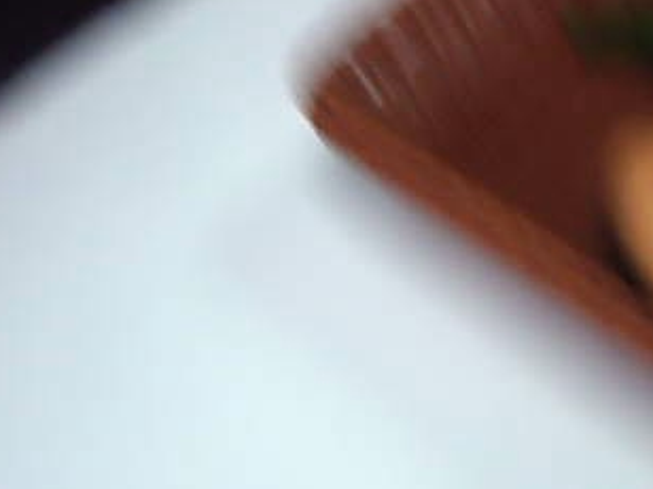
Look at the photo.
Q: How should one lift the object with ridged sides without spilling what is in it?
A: Grip the rim and keep it level
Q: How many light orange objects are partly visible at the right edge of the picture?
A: There is one light orange object.
Q: Please tell me whether the basket @ (459,96) or the surface at (1,227) is farther from the camera.
A: The surface at (1,227).
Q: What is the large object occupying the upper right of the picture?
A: A reddish-brown tray or basket
